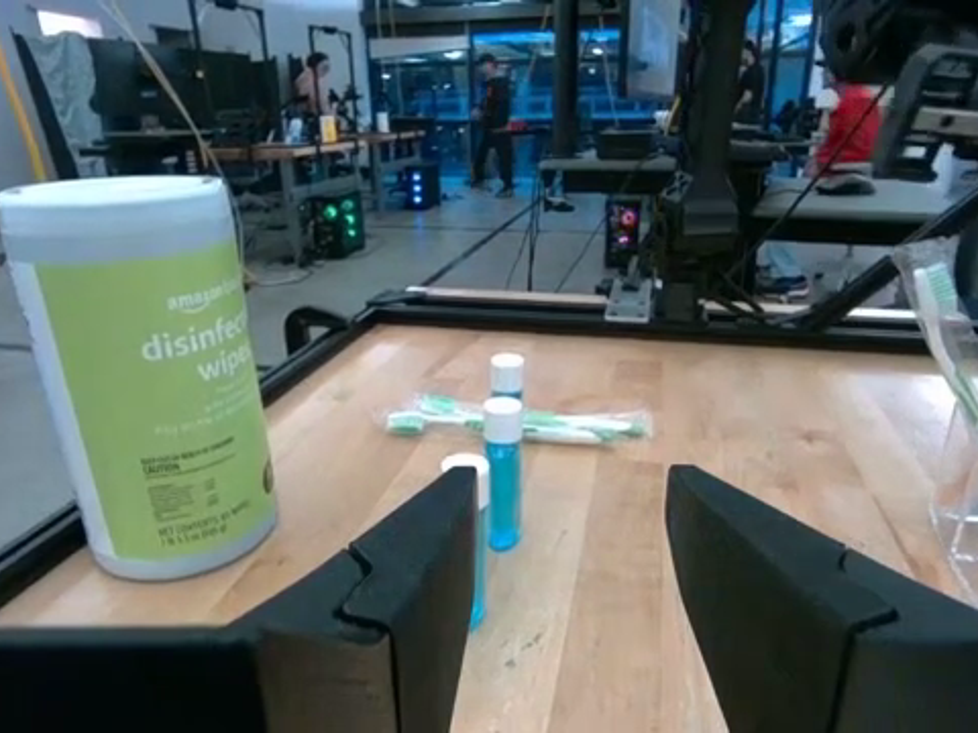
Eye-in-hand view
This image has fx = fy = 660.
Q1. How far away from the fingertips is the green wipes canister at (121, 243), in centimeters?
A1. 29.2

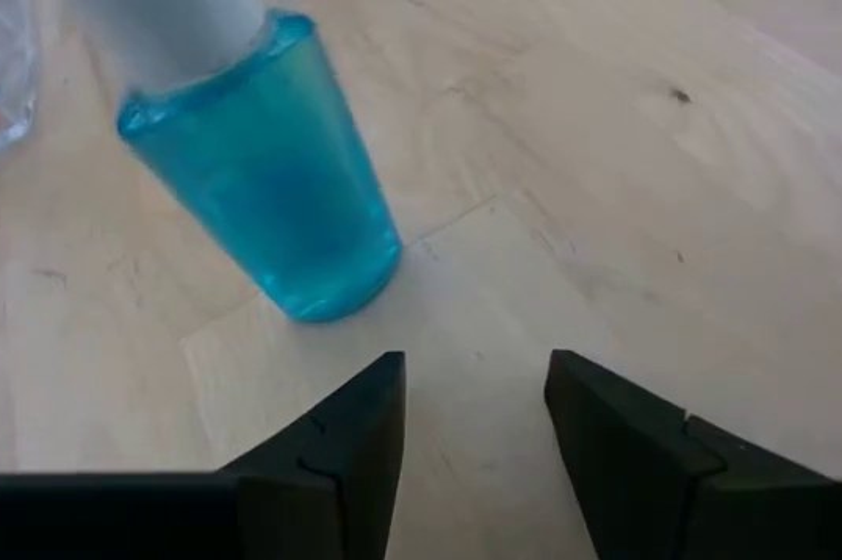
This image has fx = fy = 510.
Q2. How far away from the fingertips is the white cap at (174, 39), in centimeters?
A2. 8.1

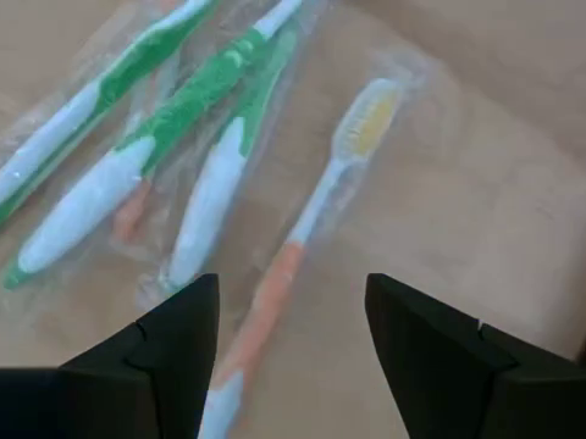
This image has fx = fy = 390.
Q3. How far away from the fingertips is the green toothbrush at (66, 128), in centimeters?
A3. 9.7

